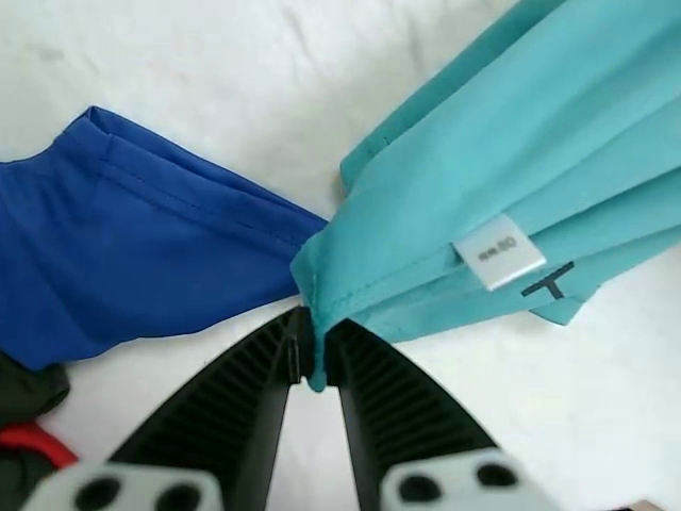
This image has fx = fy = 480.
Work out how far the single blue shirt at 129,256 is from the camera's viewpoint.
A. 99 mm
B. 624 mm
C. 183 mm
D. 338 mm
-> C
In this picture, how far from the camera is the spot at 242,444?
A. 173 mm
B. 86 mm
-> B
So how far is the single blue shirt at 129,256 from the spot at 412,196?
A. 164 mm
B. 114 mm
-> B
